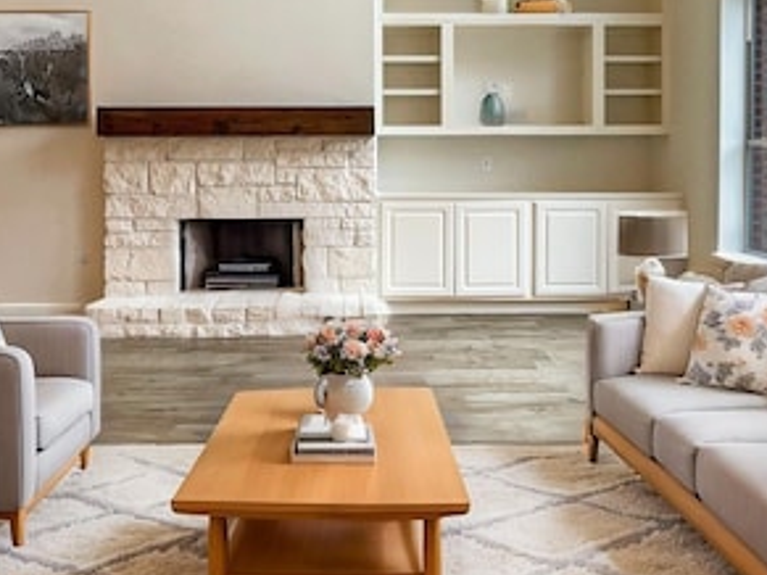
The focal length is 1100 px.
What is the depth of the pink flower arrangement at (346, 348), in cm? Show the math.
Edge pixels: (304, 350), (399, 349)
True size: about 29.4 cm
Apparent size = sqrt((399 - 304)^2 + (350 - 349)^2) = 95 px
Depth = focal length * true size / apparent size = 1100 * 29.4 / 95 = 340.4 cm
